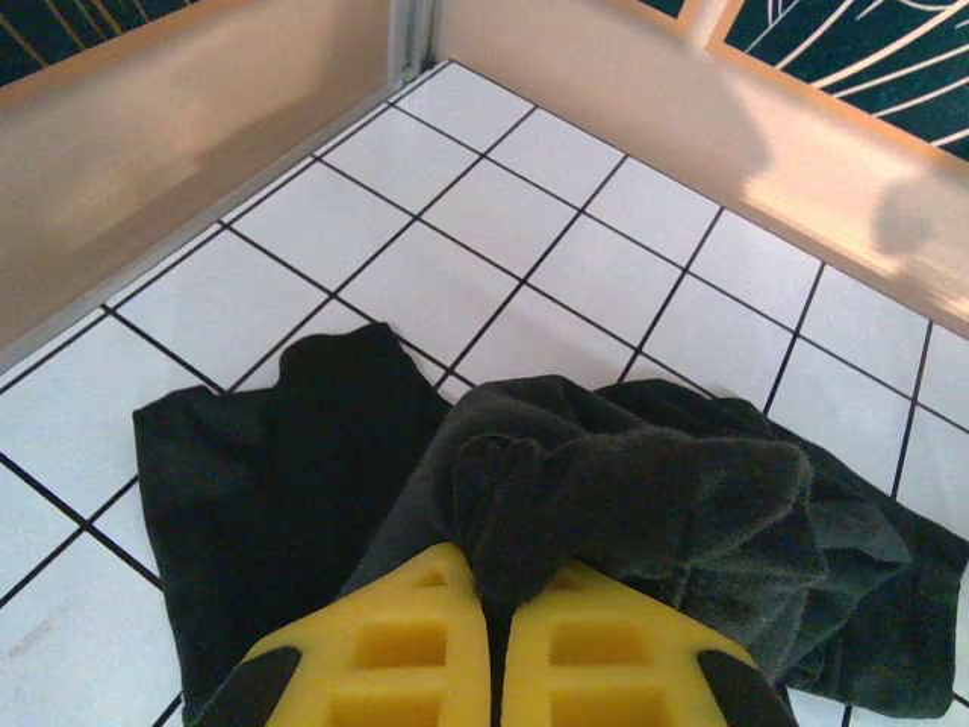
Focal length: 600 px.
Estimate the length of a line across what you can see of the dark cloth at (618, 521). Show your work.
Real span ≈ 47.6 cm
Edge pixels: (148, 524), (926, 520)
Apparent span = √((926 - 148)² + (524 - 520)²) = 778 px
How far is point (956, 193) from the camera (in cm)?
45.4
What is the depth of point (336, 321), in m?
0.41
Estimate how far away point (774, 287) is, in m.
0.50
